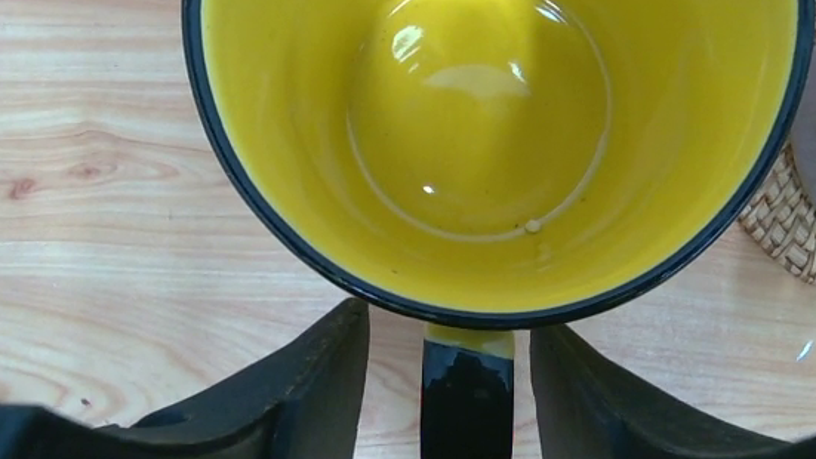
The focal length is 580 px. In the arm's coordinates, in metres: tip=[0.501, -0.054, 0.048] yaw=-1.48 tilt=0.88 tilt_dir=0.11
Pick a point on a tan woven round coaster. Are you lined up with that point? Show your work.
Tan woven round coaster: at (782, 219)
Where the gripper would land, going straight down: (447, 318)
Offset right in the picture ≈ 0.098 m
Offset up in the picture ≈ 0.029 m
Picture right, in the arm's axes = (cos(yaw), sin(yaw)) = (cos(-1.48), sin(-1.48)) = (0.091, -0.996)
Picture up, in the arm's axes = (-sin(yaw), cos(yaw)) = (0.996, 0.091)
Move = offset right * picture right + offset up * picture up = 0.098 * (0.091, -0.996) + 0.029 * (0.996, 0.091) = (0.038, -0.095) m
Target = tip + move = (0.501, -0.054) + (0.038, -0.095) = (0.539, -0.149) m
Length of the move = sqrt(0.038^2 + (-0.095)^2) = 0.102 m
Lined up (within 0.02 m)? 0.102 >= 0.02, so no
